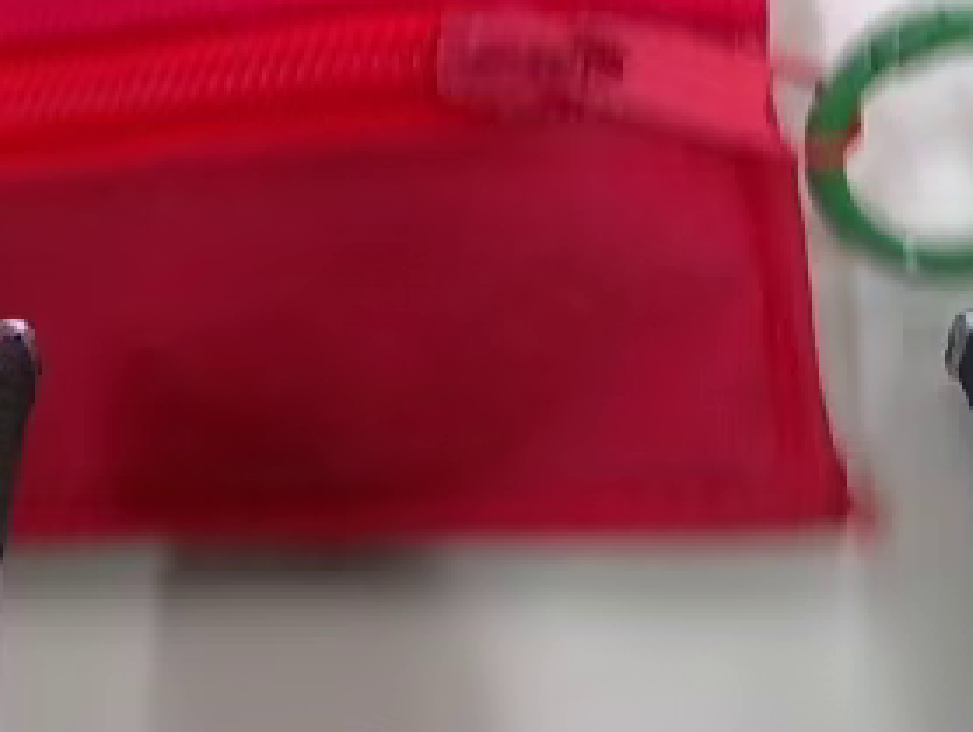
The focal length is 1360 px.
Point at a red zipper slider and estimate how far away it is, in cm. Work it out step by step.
Position in the image: (547, 64)
Endpoints: (443, 45), (771, 98)
Size in the image = √((771 - 443)² + (98 - 45)²) = 332 px
True size ≈ 2.5 cm
Distance from the camera = focal length · true size / size in the image = 1360 · 2.5 / 332 = 10.2 cm
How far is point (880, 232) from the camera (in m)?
0.11
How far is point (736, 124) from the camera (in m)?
0.10
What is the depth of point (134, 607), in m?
0.11
